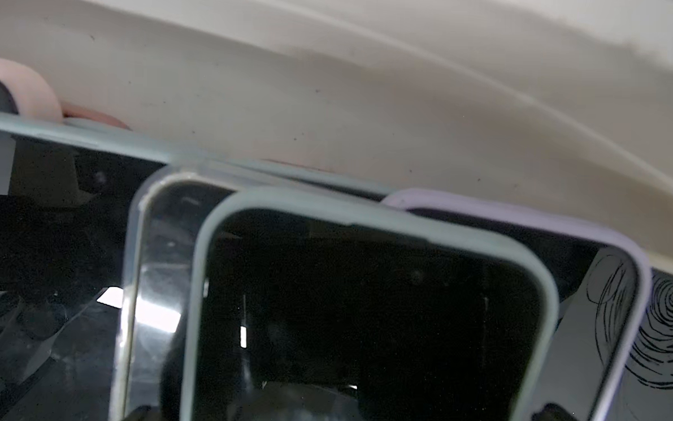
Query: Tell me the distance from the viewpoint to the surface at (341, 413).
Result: around 3.7 inches
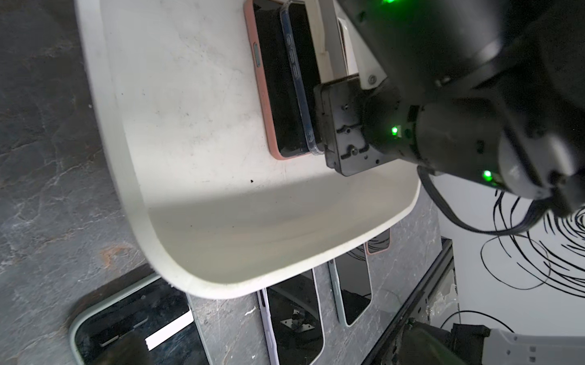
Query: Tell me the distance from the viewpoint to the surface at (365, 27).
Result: around 4.0 inches
